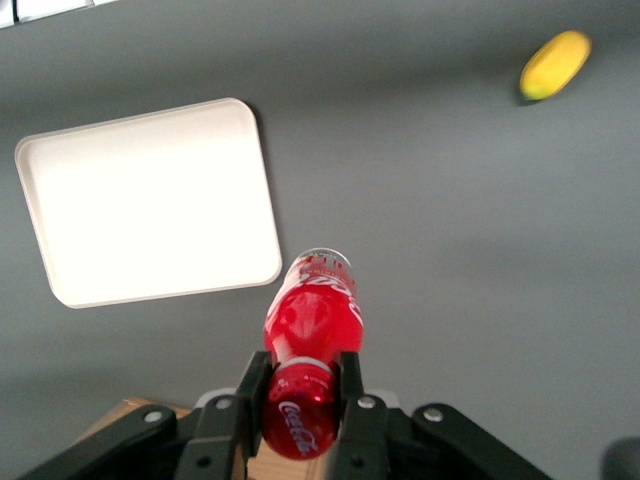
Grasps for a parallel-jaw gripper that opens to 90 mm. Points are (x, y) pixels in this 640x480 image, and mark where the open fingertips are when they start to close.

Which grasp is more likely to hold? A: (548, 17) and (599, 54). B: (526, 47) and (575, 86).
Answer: B

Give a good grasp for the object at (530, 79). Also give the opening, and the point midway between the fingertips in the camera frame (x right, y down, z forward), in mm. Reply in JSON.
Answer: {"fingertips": [[530, 50], [572, 81]], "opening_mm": 64, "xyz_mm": [273, -211, 460]}

